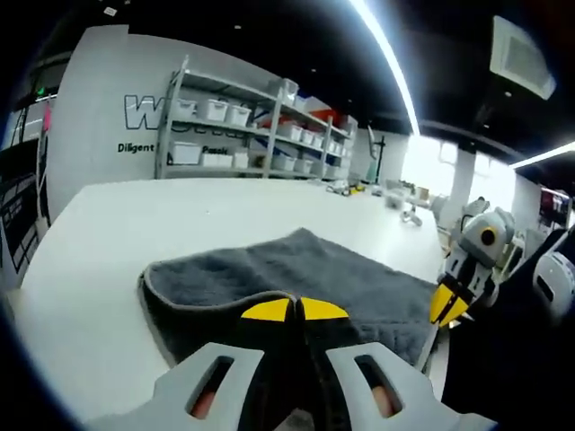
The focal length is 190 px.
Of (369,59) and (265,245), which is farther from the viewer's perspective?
(369,59)

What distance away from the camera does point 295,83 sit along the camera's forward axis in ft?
8.54

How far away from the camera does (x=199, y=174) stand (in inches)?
100.13

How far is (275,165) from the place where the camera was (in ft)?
10.91

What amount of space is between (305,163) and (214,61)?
2.50 m

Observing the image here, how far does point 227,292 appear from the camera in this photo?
0.20 meters

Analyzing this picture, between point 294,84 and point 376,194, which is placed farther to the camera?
point 294,84

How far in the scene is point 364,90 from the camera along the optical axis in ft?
10.87

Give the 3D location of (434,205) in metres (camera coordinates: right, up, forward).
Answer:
(2.793, 0.191, 2.938)

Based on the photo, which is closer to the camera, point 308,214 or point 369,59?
point 308,214

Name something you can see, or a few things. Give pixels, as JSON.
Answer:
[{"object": "table", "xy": [99, 233]}]

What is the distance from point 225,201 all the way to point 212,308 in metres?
0.51

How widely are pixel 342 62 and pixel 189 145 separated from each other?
282.0cm

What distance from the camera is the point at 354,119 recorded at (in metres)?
4.80

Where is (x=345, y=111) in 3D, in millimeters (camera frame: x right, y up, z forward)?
(1539, 2908, 4657)

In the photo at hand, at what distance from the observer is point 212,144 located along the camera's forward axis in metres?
2.56

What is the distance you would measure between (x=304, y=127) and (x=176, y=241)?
4067 millimetres

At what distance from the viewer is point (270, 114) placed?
3063 millimetres
